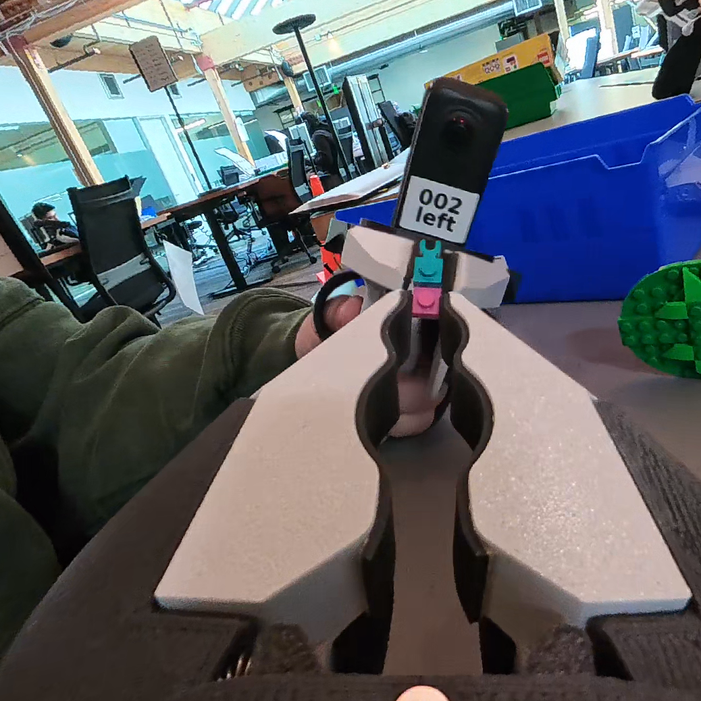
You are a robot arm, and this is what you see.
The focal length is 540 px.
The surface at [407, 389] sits 26.6 cm from the camera.
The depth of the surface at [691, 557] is 6.3 cm.
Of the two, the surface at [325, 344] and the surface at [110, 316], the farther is the surface at [110, 316].
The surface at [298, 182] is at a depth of 483.4 cm.
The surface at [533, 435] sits 8.5 cm from the camera.
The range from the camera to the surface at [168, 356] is 36.4 cm.
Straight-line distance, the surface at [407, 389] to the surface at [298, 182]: 482.2 cm.
